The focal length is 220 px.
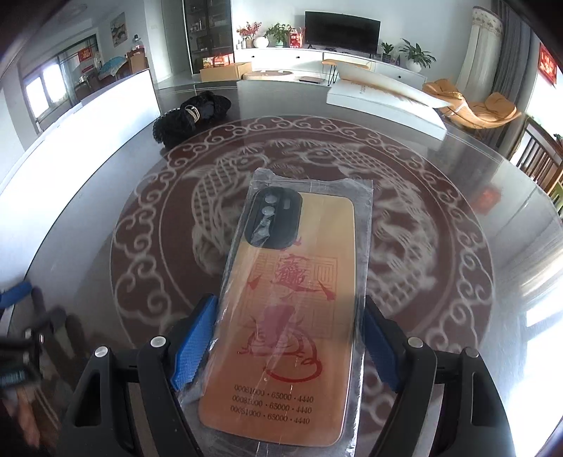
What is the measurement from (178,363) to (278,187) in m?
0.132

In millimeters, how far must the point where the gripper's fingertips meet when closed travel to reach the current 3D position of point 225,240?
64

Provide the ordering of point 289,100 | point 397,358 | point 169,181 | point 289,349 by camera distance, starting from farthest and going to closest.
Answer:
point 289,100
point 169,181
point 289,349
point 397,358

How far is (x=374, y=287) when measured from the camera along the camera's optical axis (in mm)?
137

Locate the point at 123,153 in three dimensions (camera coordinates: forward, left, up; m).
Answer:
(0.249, 0.252, 0.138)

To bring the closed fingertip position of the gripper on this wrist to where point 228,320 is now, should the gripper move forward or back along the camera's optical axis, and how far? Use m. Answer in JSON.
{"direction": "back", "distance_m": 0.029}

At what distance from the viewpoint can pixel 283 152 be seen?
221 mm

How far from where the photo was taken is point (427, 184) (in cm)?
20.0

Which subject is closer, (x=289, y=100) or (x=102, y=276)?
(x=102, y=276)

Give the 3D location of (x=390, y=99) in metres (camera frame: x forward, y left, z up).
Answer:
(0.295, -0.189, 0.257)

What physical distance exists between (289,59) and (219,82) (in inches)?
92.37

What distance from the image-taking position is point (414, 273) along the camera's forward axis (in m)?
0.142

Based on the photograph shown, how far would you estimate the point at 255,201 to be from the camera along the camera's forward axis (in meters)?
0.151

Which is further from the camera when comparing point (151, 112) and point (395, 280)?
point (151, 112)

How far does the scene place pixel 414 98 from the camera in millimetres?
283

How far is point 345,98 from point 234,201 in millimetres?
273

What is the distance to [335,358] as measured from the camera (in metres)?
0.087

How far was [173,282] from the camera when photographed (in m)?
0.138

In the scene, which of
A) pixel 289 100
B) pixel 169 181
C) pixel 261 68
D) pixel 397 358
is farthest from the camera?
pixel 261 68

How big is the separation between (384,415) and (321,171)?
0.687ft

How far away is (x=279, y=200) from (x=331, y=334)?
9.5 cm

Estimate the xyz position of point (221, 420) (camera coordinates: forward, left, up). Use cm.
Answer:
(6.9, 2.9, -8.0)

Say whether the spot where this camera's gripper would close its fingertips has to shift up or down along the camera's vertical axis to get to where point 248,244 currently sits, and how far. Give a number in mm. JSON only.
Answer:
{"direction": "up", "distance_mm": 35}

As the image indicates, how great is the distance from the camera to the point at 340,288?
109 mm

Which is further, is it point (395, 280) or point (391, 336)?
point (395, 280)

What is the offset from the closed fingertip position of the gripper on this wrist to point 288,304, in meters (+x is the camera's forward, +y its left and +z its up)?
(-0.025, 0.000, 0.006)
